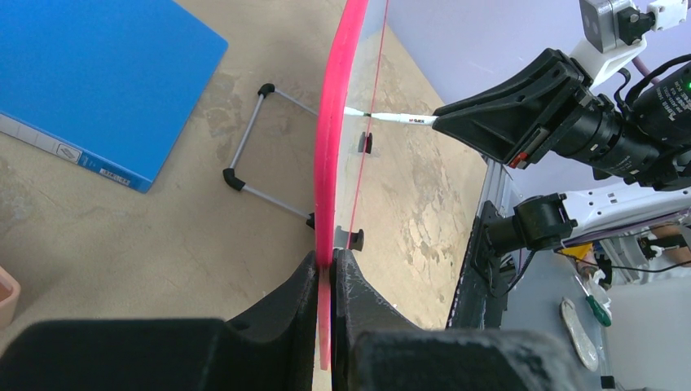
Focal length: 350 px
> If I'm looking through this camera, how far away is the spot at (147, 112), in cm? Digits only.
29.8
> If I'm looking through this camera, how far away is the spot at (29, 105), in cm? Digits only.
24.1
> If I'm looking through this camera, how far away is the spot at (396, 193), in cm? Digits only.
54.0
